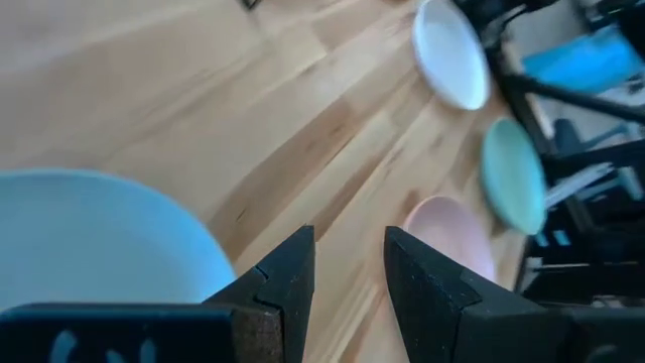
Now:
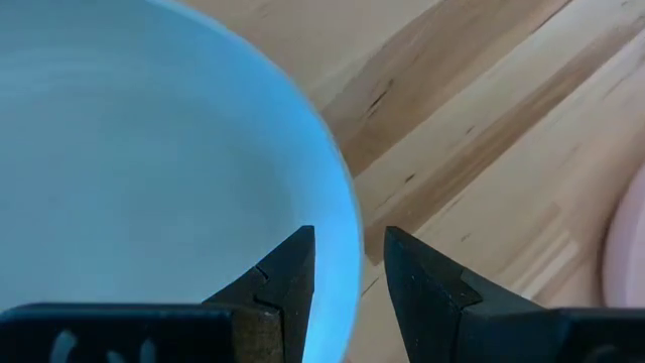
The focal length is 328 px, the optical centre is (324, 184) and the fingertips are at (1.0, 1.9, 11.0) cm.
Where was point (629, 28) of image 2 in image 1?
[377, 158]
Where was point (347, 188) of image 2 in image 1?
[230, 268]
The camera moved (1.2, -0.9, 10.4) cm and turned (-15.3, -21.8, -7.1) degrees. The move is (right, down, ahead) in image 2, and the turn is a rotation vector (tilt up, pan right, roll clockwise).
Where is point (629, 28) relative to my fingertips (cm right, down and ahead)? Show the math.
Match in image 1: (377, 158)
Lens distortion: small
Without the rotation = (377, 158) rotated by (15.3, 21.8, 7.1) degrees = (540, 70)
Disparity in x = 540 - 629 = -89 px
Pixels from centre = 540 - 324 = 216 px
Depth = (focal length * move right - pixels from centre * move ahead) / disparity = (328 * 1.2 - 216 * 10.4) / (-89) = (393.6 - 2246.4) / (-89) = -1852.8 / (-89) = 20.8 cm
Right of the camera ~ 19.5 cm
Down from the camera ~ -10.0 cm
Offset = (right, down, depth) - fingertips = (19.5, -10.0, 20.8) - (1.0, 1.9, 11.0) = (18.5, -11.9, 9.8) cm
Would closing now pinch that exact spot? no
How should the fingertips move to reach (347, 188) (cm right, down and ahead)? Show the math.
Match in image 1: (230, 268)
Lens distortion: small, but the parallax is too slight for a reliable depth
Estimated depth ~ 13.9 cm
Right of the camera = (x - centre x) * depth / focal length = (347 - 324) * 13.9 / 328 = 1.0 cm
Down from the camera = (y - centre y) * depth / focal length = (188 - 184) * 13.9 / 328 = 0.2 cm
Offset = (right, down, depth) - fingertips = (1.0, 0.2, 13.9) - (1.0, 1.9, 11.0) = (0.0, -1.7, 2.9) cm
Would closing now pinch that exact spot? no
